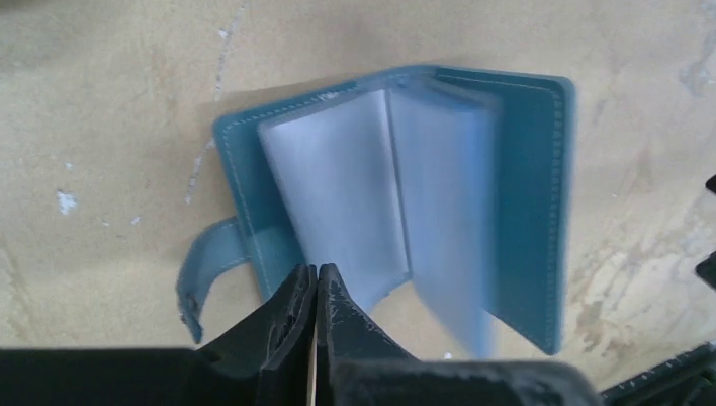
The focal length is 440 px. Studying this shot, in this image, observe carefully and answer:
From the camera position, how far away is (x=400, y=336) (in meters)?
0.236

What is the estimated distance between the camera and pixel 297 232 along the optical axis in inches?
6.61

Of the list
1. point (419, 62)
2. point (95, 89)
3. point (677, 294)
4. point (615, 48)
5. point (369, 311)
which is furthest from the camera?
point (677, 294)

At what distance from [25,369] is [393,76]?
0.164 m

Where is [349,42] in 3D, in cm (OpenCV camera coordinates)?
(-0.4, -6.2, 16.8)

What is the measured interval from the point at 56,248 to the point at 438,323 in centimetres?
18.7

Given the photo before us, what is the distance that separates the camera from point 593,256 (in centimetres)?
28.9

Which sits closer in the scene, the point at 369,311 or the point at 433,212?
the point at 433,212

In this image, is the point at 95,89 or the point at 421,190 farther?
the point at 421,190

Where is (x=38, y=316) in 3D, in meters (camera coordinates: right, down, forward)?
(-0.115, 0.041, 0.150)

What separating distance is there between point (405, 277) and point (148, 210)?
0.381 ft

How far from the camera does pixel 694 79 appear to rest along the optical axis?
27.2cm

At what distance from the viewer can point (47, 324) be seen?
15.2cm

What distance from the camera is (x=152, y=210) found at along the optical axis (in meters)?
0.156

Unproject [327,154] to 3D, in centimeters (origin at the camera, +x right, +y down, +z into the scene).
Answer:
(-1.2, -1.8, 16.2)

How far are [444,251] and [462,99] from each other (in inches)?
2.38

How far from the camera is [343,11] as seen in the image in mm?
163

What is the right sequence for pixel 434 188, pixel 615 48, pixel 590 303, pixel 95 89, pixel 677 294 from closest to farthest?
pixel 95 89 → pixel 434 188 → pixel 615 48 → pixel 590 303 → pixel 677 294

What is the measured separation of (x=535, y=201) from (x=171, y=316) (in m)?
0.144

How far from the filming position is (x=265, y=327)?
0.288ft

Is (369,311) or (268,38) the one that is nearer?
(268,38)

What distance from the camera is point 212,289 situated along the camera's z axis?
0.176 metres

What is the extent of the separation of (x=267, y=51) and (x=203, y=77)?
2.5cm
